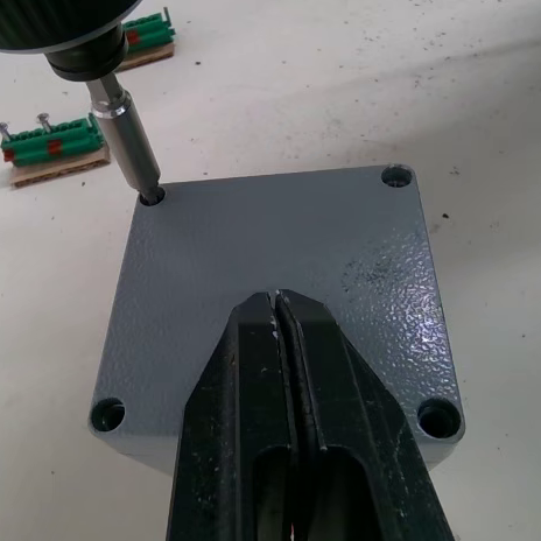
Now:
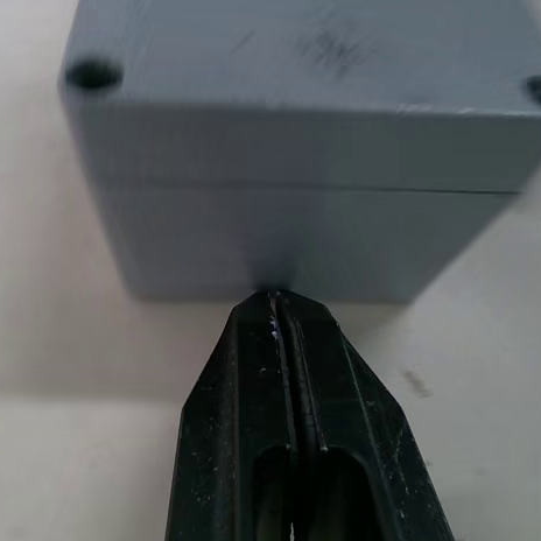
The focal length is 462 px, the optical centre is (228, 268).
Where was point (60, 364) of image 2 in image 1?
out of view
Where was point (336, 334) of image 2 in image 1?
on the gripper
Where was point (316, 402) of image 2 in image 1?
on the gripper
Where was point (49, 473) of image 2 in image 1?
out of view
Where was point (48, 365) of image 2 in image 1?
out of view
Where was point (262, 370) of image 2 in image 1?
on the gripper
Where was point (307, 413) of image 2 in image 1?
on the gripper
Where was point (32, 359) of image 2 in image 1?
out of view
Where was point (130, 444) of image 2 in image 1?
out of view
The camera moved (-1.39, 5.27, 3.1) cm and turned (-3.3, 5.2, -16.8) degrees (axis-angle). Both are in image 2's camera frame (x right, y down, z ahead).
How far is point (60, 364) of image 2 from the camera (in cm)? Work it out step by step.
Same point in image 1: out of view, so can't triangulate
Depth by eye ≈ 10.0 cm
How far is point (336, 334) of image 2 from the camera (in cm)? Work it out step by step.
Same point in image 1: it moves with the camera, so can't triangulate
Depth by eye ≈ 7.6 cm
